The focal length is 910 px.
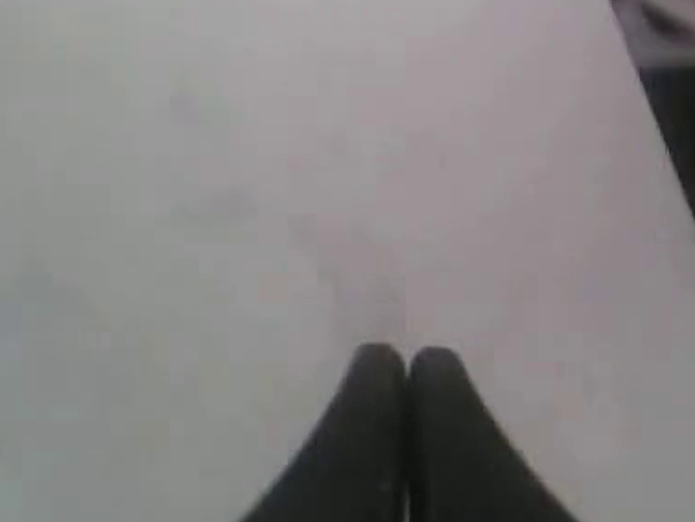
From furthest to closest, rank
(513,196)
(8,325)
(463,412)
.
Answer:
(513,196) > (8,325) > (463,412)

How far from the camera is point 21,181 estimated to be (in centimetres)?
32.9

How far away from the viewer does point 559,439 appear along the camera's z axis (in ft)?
1.039

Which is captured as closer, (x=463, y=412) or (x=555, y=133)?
(x=463, y=412)

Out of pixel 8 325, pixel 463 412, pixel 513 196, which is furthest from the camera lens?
pixel 513 196

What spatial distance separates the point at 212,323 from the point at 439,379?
0.701 ft

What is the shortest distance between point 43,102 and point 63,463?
0.447 feet

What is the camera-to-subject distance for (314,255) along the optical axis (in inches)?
13.13

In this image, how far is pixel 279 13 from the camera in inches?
15.20

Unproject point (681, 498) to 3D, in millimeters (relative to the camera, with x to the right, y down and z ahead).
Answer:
(114, 81, 315)

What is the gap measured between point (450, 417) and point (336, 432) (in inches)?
0.48

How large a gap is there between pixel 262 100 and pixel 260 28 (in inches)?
1.52

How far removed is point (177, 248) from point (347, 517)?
255 millimetres

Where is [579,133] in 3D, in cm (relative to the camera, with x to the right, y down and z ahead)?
(9.9, -5.4, 38.1)

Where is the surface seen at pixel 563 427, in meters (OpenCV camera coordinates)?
(0.075, 0.057, 0.319)

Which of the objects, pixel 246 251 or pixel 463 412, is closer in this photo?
pixel 463 412

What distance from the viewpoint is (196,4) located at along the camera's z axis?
0.381 meters

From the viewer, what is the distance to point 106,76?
0.356 metres

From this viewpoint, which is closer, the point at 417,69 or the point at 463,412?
the point at 463,412

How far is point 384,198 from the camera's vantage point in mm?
350

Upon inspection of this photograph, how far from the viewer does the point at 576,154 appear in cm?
37.6

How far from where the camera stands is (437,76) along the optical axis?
1.259ft

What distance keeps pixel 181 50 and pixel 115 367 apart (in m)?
0.136
